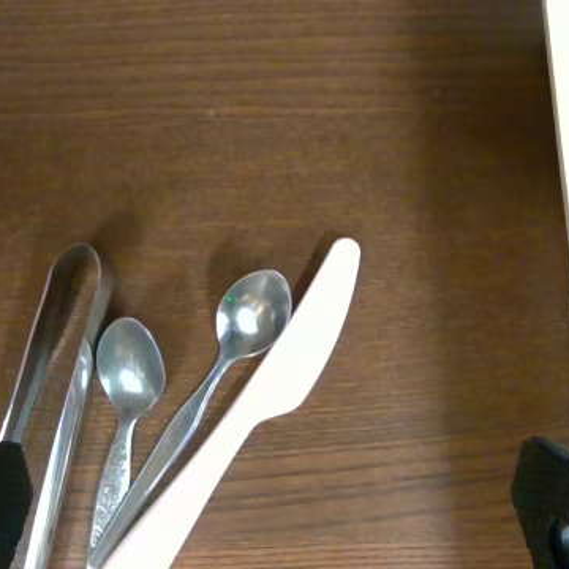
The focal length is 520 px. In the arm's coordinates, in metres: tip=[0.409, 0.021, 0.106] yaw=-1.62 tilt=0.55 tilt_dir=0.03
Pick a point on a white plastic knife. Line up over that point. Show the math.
White plastic knife: pixel (285, 376)
Going straight down, the gripper lands at: (284, 396)
Gap right in the image: about 0.001 m
Gap up in the image: about 0.008 m
Image right, in the arm's axes = (cos(yaw), sin(yaw)) = (cos(-1.62), sin(-1.62)) = (-0.049, -0.999)
Image up, in the arm's axes = (-sin(yaw), cos(yaw)) = (0.999, -0.049)
Move = gap right * image right + gap up * image up = 0.001 * (-0.049, -0.999) + 0.008 * (0.999, -0.049) = (0.008, -0.001) m
New position = tip + move = (0.409, 0.021) + (0.008, -0.001) = (0.417, 0.020) m
Distance to move = sqrt(0.008^2 + (-0.001)^2) = 0.008 m
Lined up before moving (within 0.02 m)? 0.008 < 0.02, so yes
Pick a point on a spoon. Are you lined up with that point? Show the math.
Spoon: pixel (131, 365)
Going straight down, the gripper lands at: (284, 396)
Gap right in the image: about -0.058 m
Gap up in the image: about 0.013 m
Image right, in the arm's axes = (cos(yaw), sin(yaw)) = (cos(-1.62), sin(-1.62)) = (-0.049, -0.999)
Image up, in the arm's axes = (-sin(yaw), cos(yaw)) = (0.999, -0.049)
Move = gap right * image right + gap up * image up = -0.058 * (-0.049, -0.999) + 0.013 * (0.999, -0.049) = (0.016, 0.057) m
New position = tip + move = (0.409, 0.021) + (0.016, 0.057) = (0.425, 0.078) m
Distance to move = sqrt(0.016^2 + 0.057^2) = 0.059 m
Lined up (within 0.02 m)? 0.059 >= 0.02, so no
